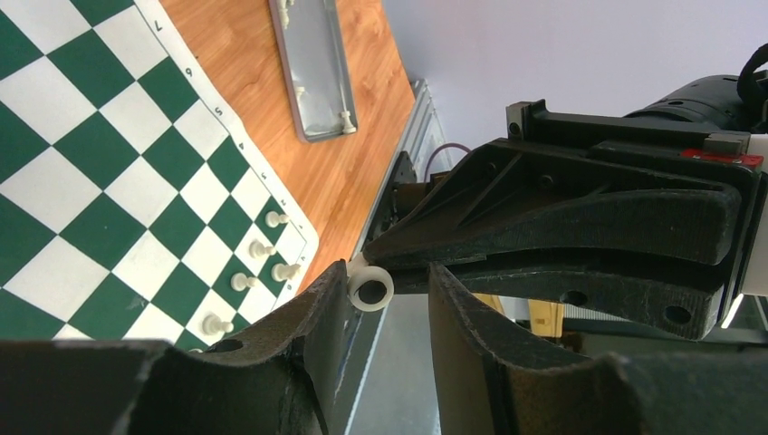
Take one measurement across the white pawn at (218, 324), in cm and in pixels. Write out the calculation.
True span ≈ 2.6 cm
Edge pixels: (202, 324), (233, 324)
Span in pixels = 233 - 202 = 31 px
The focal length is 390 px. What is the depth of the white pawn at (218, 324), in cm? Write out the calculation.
Depth = focal length × true span / span in pixels = 390 × 2.6 / 31 = 32.7 cm
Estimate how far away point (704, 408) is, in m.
0.03
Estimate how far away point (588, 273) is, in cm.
14.2
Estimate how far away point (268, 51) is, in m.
0.40
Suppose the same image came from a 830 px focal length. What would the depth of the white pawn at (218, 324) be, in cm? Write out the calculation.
Depth = focal length × true span / span in pixels = 830 × 2.6 / 31 = 69.6 cm
